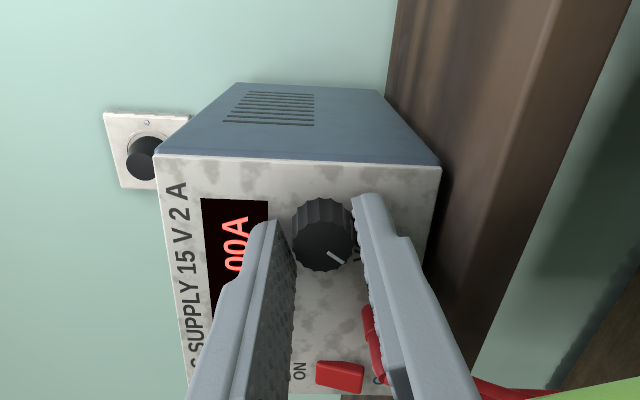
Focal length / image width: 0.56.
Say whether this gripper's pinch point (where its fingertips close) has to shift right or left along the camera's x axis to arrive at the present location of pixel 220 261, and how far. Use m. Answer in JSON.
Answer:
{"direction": "left", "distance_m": 0.039}

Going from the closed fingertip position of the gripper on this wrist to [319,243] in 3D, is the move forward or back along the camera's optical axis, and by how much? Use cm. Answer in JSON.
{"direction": "back", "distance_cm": 2.5}

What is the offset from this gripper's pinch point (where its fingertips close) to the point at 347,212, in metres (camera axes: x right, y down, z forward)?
(0.009, -0.001, -0.014)

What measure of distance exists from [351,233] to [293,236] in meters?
0.020

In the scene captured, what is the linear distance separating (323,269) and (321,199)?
2.4cm

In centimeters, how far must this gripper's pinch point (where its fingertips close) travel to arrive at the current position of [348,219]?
2.1

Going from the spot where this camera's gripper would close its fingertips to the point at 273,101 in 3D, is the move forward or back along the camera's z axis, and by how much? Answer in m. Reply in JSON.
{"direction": "forward", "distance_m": 0.056}

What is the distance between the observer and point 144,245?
1.192 feet

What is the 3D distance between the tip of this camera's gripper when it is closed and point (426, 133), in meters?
0.061

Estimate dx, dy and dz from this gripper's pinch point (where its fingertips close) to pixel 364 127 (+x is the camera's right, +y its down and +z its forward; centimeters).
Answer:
(1.9, -3.8, 1.7)

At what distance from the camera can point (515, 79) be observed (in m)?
0.094

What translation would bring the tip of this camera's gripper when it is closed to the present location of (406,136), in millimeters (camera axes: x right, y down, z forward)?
(36, -33, 8)

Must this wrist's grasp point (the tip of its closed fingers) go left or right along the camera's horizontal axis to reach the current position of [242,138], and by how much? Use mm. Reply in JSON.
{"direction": "left", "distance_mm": 30}

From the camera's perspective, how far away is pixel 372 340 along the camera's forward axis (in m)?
0.138

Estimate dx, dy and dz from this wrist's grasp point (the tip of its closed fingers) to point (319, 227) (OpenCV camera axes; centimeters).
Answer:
(-0.1, 0.3, -2.8)

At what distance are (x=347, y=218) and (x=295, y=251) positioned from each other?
0.021m

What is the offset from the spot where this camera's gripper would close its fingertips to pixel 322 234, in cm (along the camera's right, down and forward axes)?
(0.0, 0.5, -2.7)

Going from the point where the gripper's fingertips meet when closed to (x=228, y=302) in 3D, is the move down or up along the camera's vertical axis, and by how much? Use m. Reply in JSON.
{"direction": "down", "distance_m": 0.020}

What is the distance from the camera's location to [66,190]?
33.0 cm

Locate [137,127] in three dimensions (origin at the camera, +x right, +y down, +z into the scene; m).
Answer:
(-0.145, -0.057, 0.290)
